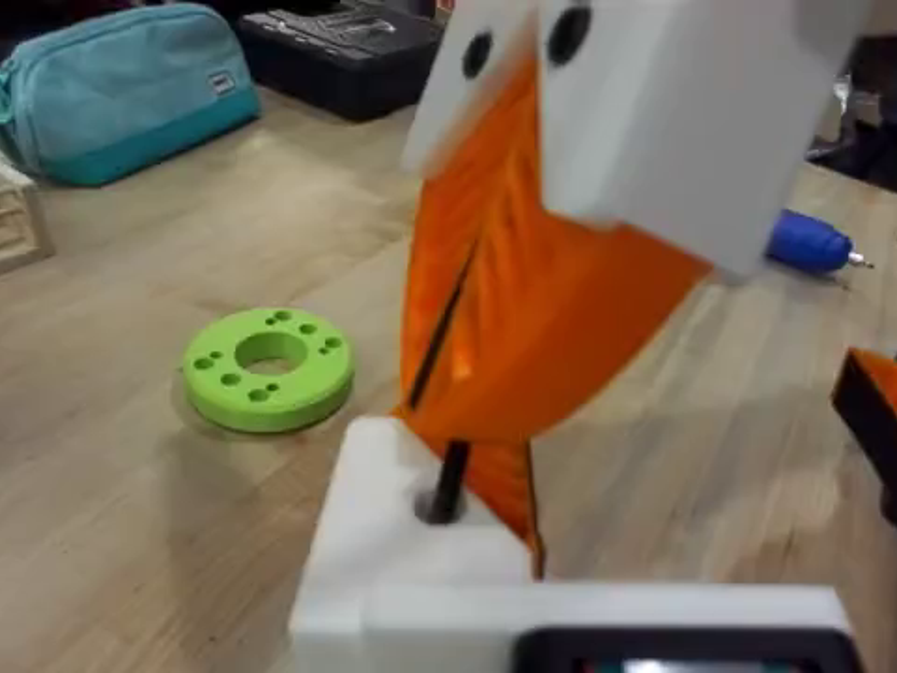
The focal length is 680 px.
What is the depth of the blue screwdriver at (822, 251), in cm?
58.7
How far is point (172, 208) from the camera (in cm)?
50.8
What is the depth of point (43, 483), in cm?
31.1
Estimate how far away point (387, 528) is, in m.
0.116
